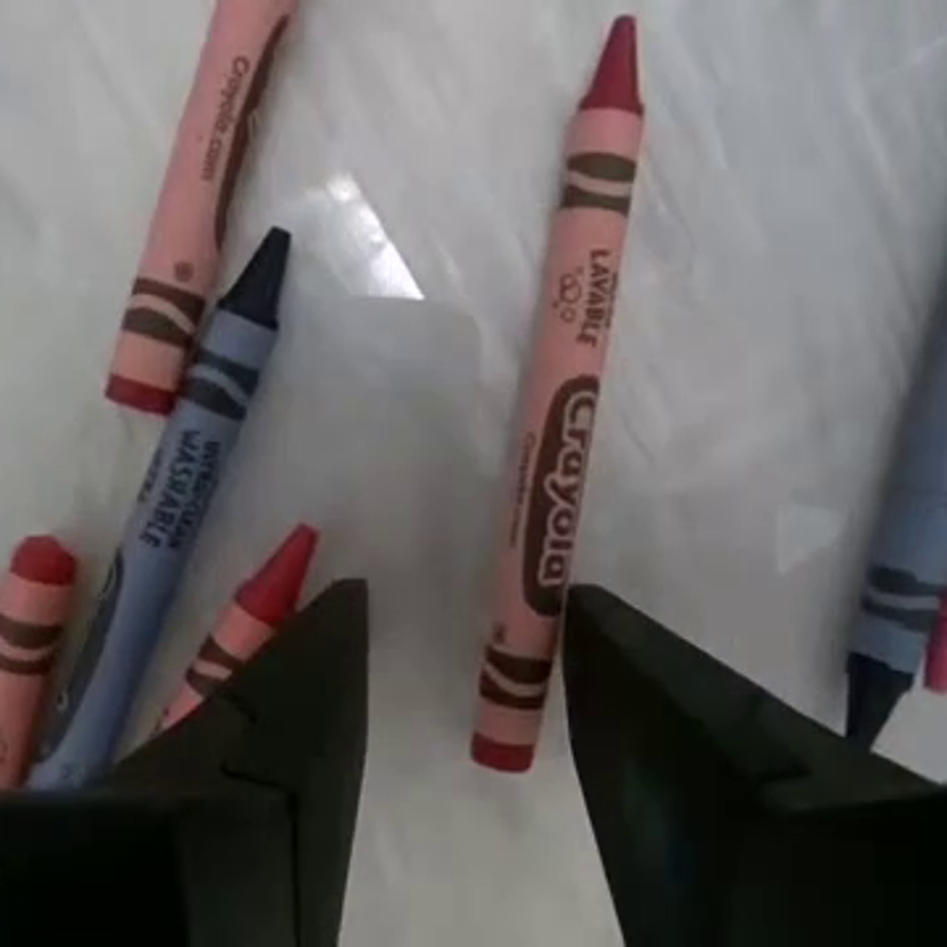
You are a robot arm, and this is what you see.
- If you extend the line from the pink crayon at (606, 132) through the blue crayon at (201, 432) beyond the blue crayon at (201, 432), does it keep heading left or right horizontally?
= left
- If you rotated the image a full 360 degrees, which side of the blue crayon at (201, 432) would the pink crayon at (606, 132) be on, left or right?
= right
- With y measured upward from the image's bottom edge, which of the pink crayon at (606, 132) or the blue crayon at (201, 432) comes first when sorting by y ascending?
= the blue crayon
